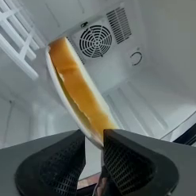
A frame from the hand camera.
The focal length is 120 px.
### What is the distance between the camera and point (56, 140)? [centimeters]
8.6 cm

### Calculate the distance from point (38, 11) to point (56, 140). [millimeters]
221 mm

